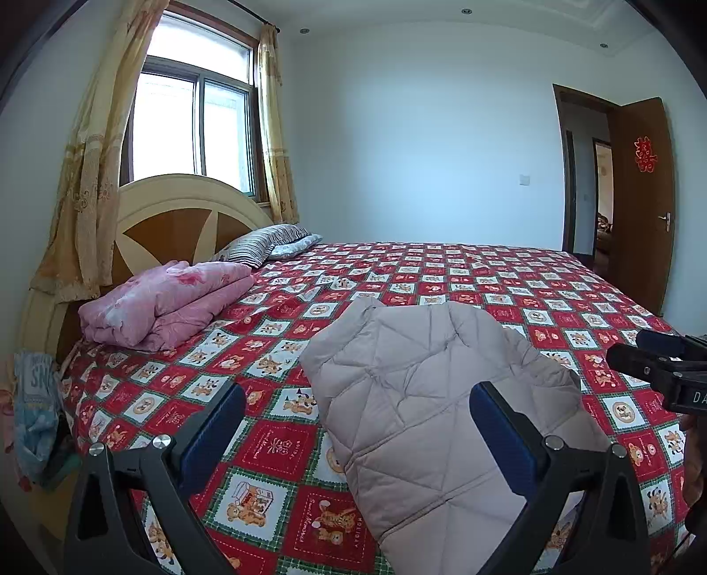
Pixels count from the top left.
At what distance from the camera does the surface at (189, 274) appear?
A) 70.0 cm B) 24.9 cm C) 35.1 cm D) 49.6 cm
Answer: A) 70.0 cm
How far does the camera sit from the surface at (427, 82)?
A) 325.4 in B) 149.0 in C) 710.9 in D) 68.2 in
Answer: D) 68.2 in
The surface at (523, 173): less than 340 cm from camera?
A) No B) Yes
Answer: B) Yes
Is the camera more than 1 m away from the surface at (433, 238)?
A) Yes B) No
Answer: A) Yes
